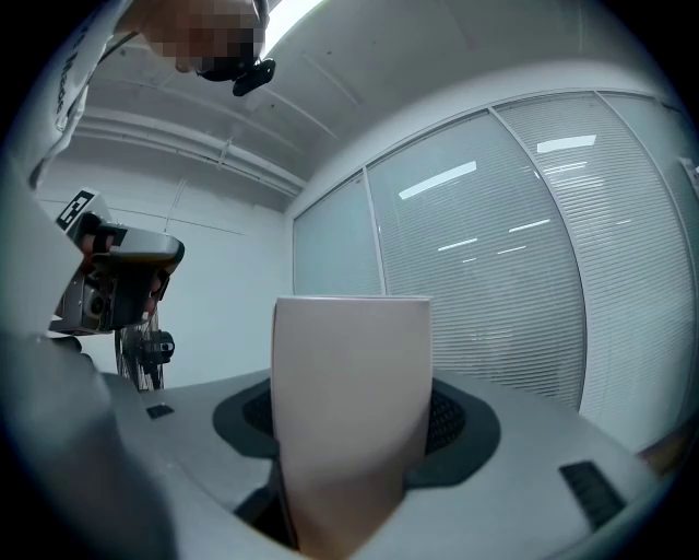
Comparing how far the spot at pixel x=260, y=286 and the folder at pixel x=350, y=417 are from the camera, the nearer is the folder at pixel x=350, y=417.
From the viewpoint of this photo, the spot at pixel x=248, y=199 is one hundred eighty-one centimetres away.
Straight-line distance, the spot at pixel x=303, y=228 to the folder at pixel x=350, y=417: one hundred ninety-five centimetres.
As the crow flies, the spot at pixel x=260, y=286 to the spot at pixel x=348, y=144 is one hundred eighty-three centimetres.
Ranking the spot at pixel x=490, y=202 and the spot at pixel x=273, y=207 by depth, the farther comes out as the spot at pixel x=273, y=207.
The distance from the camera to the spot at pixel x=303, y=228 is one hundred eighty-one centimetres.
